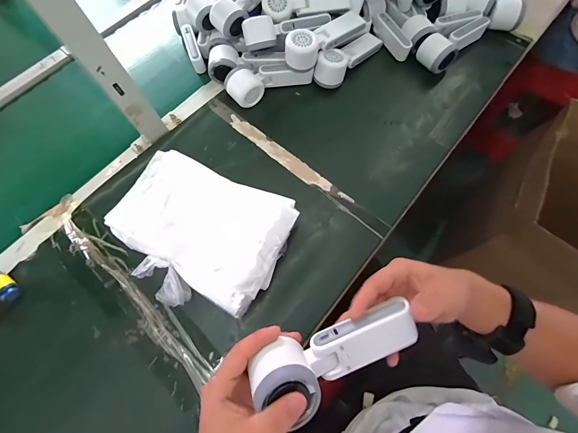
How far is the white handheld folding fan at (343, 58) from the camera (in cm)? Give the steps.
Edge pixels: (316, 83), (370, 33)
True size ≈ 14.3 cm
Apparent size = √((370 − 316)² + (83 − 33)²) = 74 px
Focal length ≈ 310 px
Depth = focal length × true size ÷ apparent size = 310 × 14.3 ÷ 74 = 59.9 cm
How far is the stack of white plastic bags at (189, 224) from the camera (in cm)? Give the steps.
Edge pixels: (107, 212), (271, 280)
True size ≈ 26.1 cm
Apparent size = √((271 − 107)² + (280 − 212)²) = 178 px
Depth = focal length × true size ÷ apparent size = 310 × 26.1 ÷ 178 = 45.5 cm
